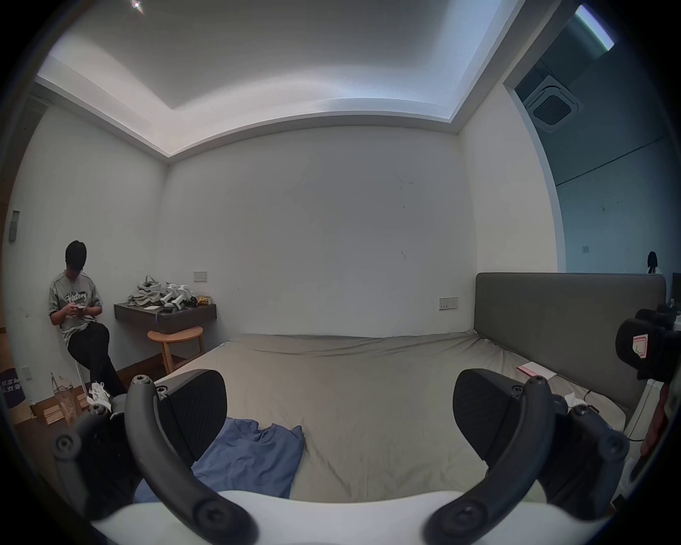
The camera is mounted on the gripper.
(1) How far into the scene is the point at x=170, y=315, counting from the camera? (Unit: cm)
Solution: Looking through the camera, the point at x=170, y=315 is about 103.8 cm away.
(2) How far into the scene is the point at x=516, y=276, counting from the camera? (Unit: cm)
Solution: Looking through the camera, the point at x=516, y=276 is about 93.5 cm away.
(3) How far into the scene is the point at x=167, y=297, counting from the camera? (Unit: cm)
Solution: Looking through the camera, the point at x=167, y=297 is about 127.1 cm away.
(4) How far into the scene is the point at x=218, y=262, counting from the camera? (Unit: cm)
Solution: Looking through the camera, the point at x=218, y=262 is about 157.9 cm away.
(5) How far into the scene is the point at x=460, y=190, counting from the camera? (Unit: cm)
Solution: Looking through the camera, the point at x=460, y=190 is about 147.5 cm away.
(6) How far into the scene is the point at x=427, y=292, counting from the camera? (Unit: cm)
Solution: Looking through the camera, the point at x=427, y=292 is about 149.5 cm away.
